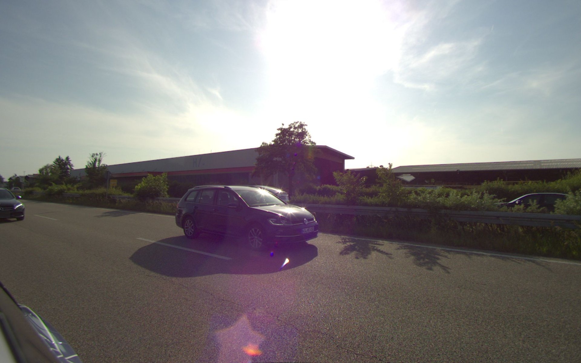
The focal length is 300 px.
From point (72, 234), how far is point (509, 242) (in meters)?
12.2

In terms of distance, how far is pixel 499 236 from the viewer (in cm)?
740

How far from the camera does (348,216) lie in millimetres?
10395

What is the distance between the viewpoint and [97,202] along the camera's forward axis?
23674mm

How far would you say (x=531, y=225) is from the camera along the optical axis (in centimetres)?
725

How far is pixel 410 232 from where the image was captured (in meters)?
8.25

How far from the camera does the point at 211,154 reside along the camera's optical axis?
214 ft

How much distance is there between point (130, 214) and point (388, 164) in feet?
44.6

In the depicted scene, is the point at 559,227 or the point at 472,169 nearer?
the point at 559,227

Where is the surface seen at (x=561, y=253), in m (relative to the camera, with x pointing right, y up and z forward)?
(5.65, -1.45, 6.20)

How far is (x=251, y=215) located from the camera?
26.9 feet

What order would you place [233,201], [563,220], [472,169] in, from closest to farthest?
1. [563,220]
2. [233,201]
3. [472,169]

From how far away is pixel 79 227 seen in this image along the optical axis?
37.7 feet

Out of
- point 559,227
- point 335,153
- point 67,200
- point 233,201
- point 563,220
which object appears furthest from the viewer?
point 335,153

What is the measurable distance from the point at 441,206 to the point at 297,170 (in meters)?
34.0

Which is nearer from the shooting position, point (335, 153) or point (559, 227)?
point (559, 227)

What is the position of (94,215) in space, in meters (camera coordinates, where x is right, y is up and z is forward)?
(-10.28, -1.82, 16.20)

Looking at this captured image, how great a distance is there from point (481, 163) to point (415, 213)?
2621 inches

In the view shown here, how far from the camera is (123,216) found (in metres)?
15.3

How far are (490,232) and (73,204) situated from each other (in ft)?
94.7

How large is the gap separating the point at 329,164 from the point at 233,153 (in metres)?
25.9

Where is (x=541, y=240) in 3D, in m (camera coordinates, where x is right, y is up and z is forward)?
(5.67, -1.29, 6.70)

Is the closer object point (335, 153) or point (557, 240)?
point (557, 240)
